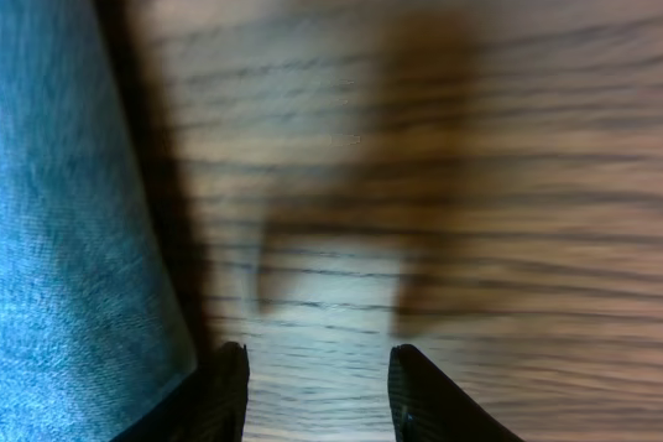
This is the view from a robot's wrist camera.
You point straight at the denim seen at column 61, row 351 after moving 6.2 centimetres to the left and 0.1 centimetres up.
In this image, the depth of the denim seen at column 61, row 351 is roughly 9.8 centimetres.
